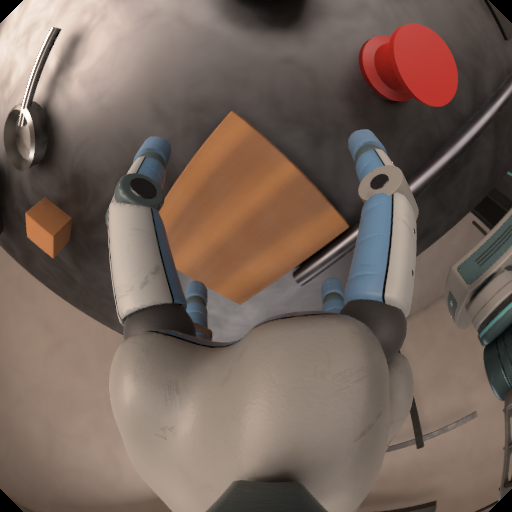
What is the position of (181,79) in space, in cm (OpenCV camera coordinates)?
(-6.2, -14.8, 12.2)

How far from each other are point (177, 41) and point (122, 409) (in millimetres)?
224

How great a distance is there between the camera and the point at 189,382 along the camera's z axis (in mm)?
36

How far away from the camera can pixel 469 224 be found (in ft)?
3.414

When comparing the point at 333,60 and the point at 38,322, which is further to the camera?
the point at 38,322

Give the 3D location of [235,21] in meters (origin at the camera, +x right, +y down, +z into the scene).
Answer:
(-0.016, -0.187, 0.089)

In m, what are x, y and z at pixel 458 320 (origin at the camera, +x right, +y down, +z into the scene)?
(0.494, 0.157, 0.318)

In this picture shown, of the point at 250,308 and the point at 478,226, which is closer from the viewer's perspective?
the point at 250,308

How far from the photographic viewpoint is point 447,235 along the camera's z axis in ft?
3.692

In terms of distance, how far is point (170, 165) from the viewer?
17.5cm

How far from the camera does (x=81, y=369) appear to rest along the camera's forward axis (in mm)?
1355

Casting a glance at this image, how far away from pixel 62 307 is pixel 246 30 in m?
2.660

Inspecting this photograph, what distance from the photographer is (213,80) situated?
4.94 inches

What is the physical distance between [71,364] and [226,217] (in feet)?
7.904

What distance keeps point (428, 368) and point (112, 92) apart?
8.484ft

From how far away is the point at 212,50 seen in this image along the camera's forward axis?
10.7cm

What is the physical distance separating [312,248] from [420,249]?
0.179m

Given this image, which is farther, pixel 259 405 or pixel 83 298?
pixel 83 298

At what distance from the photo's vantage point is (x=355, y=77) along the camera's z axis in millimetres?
117

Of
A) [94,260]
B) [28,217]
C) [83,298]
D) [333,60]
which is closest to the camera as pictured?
[333,60]

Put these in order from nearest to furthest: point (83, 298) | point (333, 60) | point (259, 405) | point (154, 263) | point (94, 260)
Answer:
point (259, 405), point (154, 263), point (333, 60), point (94, 260), point (83, 298)

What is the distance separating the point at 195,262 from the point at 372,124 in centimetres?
23.8

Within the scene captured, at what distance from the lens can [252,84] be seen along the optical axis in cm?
12.9
